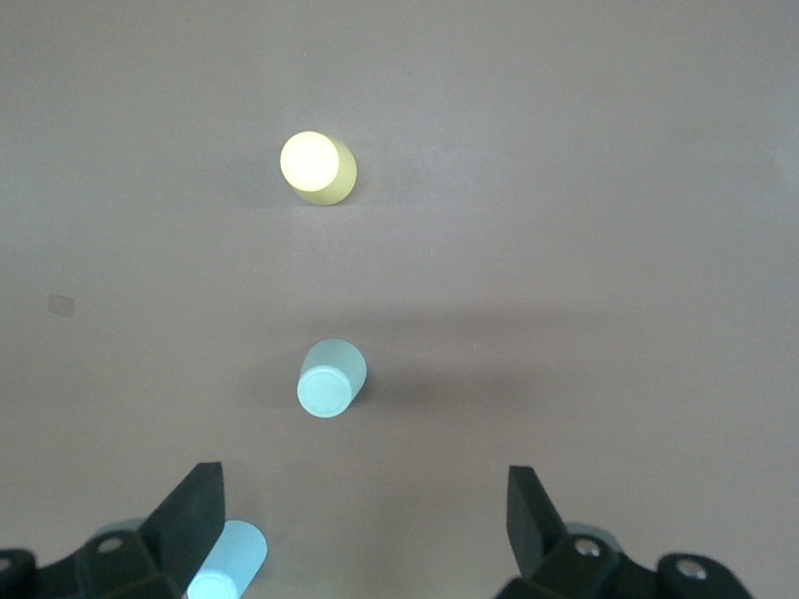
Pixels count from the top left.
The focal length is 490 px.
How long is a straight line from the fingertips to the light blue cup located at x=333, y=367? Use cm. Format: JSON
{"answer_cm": 33.3}
